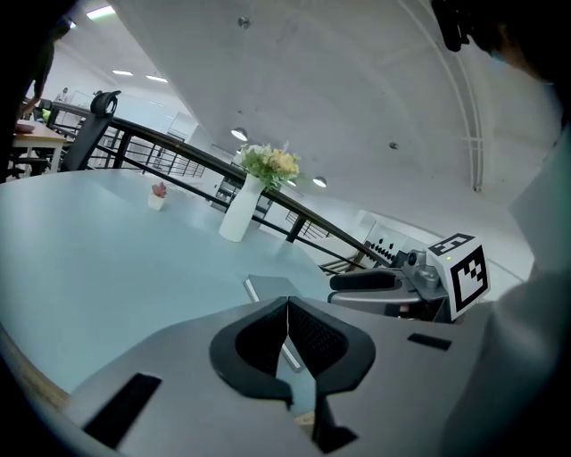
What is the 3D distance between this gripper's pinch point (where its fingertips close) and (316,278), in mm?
516

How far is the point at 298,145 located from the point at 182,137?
170.35 inches

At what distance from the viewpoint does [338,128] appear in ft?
9.486

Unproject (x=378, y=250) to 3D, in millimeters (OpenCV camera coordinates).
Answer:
(4063, 914, 5146)

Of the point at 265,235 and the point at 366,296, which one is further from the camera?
the point at 265,235

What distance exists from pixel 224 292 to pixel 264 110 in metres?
4.998

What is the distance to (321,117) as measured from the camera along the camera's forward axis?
2.828 m

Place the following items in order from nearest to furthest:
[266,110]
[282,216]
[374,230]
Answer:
[266,110] < [374,230] < [282,216]

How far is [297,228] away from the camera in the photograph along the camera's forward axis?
1071 millimetres

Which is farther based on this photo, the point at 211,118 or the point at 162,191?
the point at 211,118

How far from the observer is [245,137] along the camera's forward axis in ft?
12.377

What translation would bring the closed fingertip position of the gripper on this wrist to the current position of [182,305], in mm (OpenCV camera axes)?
(-172, 68, 57)

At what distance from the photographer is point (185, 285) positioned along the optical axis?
0.203 m

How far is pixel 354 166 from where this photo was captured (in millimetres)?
3702

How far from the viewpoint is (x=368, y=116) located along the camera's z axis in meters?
2.136

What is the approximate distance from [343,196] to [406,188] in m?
2.502

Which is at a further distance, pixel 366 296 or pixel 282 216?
pixel 282 216

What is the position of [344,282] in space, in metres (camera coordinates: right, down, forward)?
(0.090, 0.081, 0.186)

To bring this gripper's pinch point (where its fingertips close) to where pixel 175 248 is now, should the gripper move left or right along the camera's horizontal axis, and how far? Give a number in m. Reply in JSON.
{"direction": "left", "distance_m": 0.269}

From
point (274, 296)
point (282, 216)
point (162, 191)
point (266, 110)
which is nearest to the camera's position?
point (274, 296)

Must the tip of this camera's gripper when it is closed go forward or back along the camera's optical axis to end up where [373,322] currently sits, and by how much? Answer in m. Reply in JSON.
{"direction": "back", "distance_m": 0.057}

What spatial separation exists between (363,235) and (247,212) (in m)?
5.823

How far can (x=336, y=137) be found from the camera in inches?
125.68

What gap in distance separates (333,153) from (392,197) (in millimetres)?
2317

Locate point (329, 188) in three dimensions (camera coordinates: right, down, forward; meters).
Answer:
(1.878, -1.729, 5.425)

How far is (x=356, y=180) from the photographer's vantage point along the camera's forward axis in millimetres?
4145

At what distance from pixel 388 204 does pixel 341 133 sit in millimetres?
2682
